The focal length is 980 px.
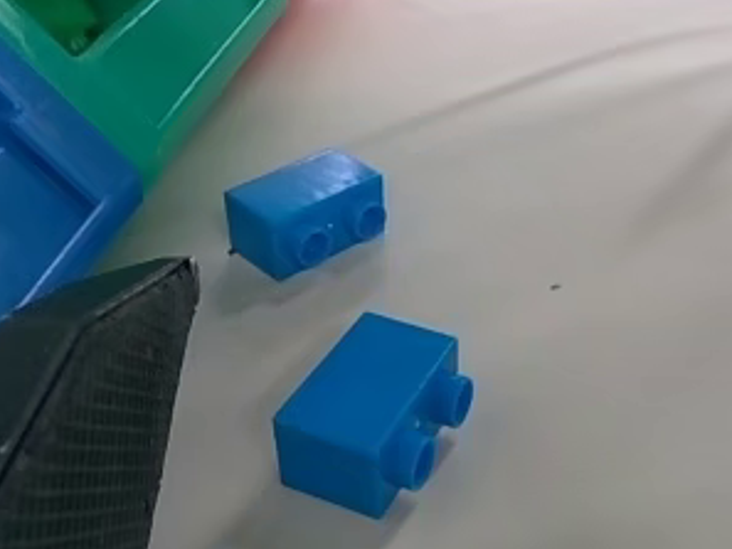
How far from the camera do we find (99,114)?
0.647 feet

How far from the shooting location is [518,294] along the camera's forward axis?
21.1cm

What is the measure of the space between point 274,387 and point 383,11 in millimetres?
207

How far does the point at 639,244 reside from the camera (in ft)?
0.73

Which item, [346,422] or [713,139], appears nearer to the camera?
[346,422]

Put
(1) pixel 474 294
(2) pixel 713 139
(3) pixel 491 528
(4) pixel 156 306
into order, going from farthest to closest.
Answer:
(2) pixel 713 139 > (1) pixel 474 294 > (3) pixel 491 528 > (4) pixel 156 306

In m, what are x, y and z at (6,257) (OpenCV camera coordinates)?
(-0.059, -0.003, 0.165)

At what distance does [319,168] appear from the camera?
23.5 centimetres

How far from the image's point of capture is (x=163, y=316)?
0.10m

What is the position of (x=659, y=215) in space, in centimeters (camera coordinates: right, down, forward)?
(7.1, -1.4, 23.1)

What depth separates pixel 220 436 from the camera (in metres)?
0.18

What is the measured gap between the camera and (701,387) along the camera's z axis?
7.09 inches

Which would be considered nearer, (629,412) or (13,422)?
(13,422)

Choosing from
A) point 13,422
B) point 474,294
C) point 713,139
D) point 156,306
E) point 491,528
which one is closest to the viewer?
point 13,422

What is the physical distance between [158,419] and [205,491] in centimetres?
8.0

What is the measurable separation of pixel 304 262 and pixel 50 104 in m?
0.07

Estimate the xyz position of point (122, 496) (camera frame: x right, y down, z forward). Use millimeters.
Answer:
(-20, 18, 81)

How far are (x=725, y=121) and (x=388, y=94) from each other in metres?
0.10

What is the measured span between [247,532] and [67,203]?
0.07 meters

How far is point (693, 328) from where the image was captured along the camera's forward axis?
7.65 inches

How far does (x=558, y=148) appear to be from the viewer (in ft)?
0.86

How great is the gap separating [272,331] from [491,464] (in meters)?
0.06

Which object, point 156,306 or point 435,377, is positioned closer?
point 156,306
